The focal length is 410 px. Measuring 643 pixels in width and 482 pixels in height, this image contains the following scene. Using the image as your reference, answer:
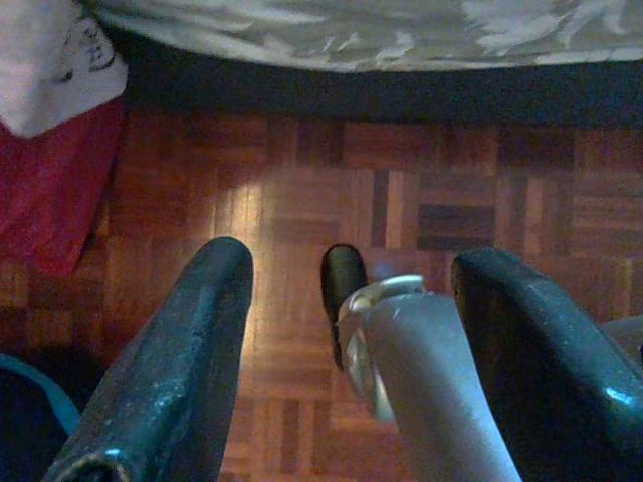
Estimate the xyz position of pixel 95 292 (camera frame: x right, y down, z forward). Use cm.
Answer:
(-36.4, 8.8, 65.0)

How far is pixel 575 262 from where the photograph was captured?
2.154 ft

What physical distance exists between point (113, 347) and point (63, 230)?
206 mm

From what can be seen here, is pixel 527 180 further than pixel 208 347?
Yes

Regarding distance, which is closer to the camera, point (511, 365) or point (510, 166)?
point (511, 365)

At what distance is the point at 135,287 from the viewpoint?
25.55 inches

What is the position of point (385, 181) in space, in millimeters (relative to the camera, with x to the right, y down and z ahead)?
(99, -91, 650)

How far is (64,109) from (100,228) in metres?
0.34

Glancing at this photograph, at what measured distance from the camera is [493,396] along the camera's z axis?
0.272 ft

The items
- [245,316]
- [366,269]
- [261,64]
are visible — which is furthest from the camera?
[366,269]

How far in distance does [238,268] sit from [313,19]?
32.0cm

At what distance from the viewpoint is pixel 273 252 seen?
650mm

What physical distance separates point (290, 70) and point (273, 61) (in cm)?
4.7

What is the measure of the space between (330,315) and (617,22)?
48.0cm

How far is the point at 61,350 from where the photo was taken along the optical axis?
0.65 m

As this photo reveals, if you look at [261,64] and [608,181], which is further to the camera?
[608,181]

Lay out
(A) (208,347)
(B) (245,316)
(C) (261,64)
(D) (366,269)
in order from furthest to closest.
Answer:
1. (D) (366,269)
2. (C) (261,64)
3. (B) (245,316)
4. (A) (208,347)

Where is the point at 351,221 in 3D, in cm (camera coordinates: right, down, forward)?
(4.5, -2.7, 65.0)

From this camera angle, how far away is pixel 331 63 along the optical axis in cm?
40.7

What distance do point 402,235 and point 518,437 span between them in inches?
23.09

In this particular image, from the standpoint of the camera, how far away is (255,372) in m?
0.65

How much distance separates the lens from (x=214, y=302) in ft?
0.23

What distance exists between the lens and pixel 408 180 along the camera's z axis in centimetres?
65.0
